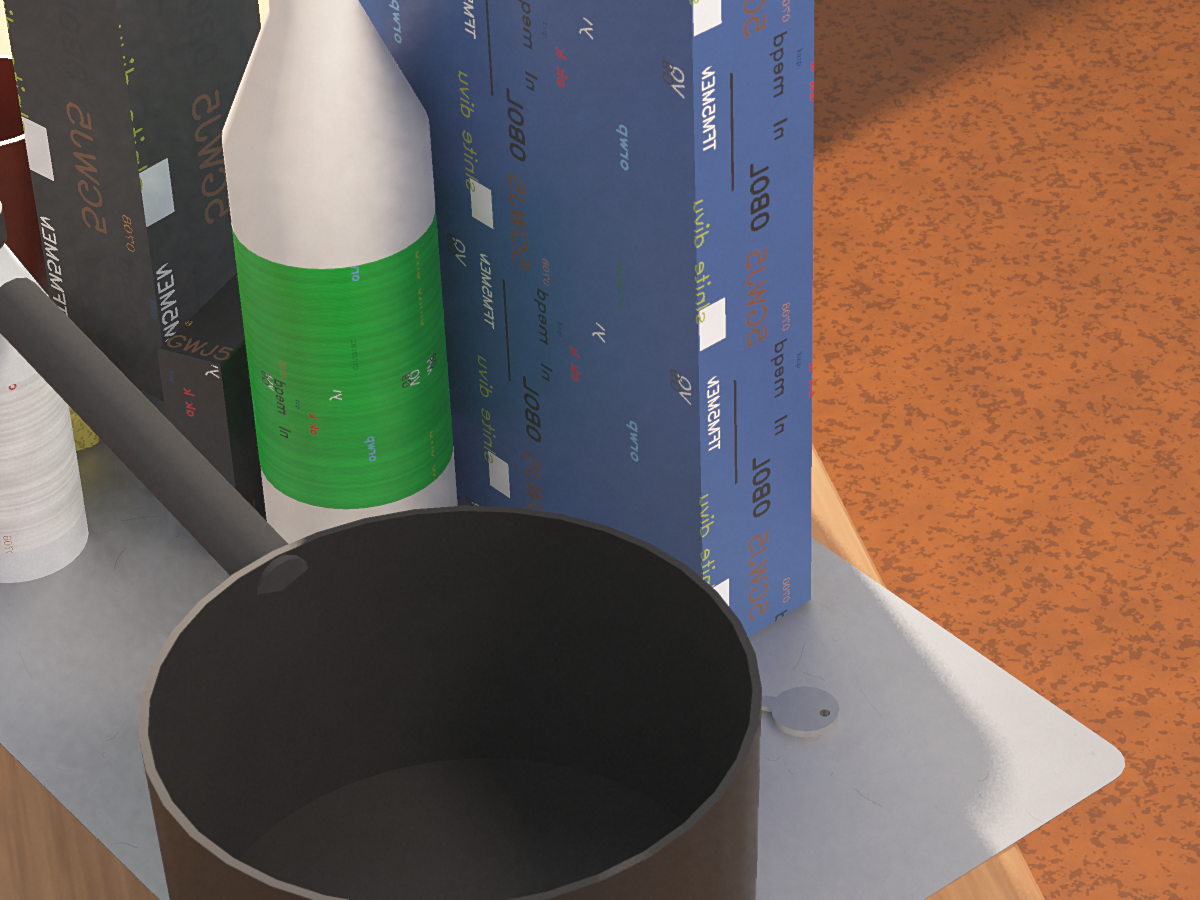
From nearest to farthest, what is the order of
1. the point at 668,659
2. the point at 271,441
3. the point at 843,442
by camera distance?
1. the point at 668,659
2. the point at 271,441
3. the point at 843,442

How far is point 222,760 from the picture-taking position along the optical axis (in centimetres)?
113.5

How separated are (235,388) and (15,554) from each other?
10.9 cm

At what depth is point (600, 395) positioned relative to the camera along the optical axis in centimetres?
122.0

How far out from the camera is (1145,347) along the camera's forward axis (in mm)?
2768

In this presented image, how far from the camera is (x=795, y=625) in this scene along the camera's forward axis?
1262mm

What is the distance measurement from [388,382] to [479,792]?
0.16 m

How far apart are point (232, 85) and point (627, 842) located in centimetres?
37.6

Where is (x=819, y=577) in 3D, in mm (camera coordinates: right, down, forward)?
(85, 50, 1285)

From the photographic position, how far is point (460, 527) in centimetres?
114.2

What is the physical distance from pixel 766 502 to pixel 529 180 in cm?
14.9

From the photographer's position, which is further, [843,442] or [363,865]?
[843,442]

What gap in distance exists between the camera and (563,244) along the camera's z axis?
3.925 ft

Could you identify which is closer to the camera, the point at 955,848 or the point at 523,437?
the point at 955,848

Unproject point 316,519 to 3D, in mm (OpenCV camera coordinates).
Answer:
(-109, 27, 1271)

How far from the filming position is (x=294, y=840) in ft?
3.84

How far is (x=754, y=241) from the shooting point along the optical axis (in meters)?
1.15
